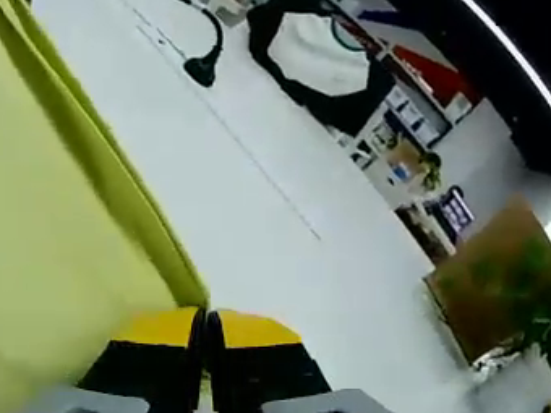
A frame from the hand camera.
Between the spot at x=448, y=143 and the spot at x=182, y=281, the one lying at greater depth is the spot at x=448, y=143.
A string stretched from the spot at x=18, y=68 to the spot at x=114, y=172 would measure 7.2 centimetres.
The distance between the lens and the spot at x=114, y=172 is 12.6 centimetres.
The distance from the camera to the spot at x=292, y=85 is 79.7 centimetres.
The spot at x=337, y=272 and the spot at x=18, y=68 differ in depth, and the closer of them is the spot at x=18, y=68.
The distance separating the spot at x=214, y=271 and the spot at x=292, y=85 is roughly 71.7 centimetres.
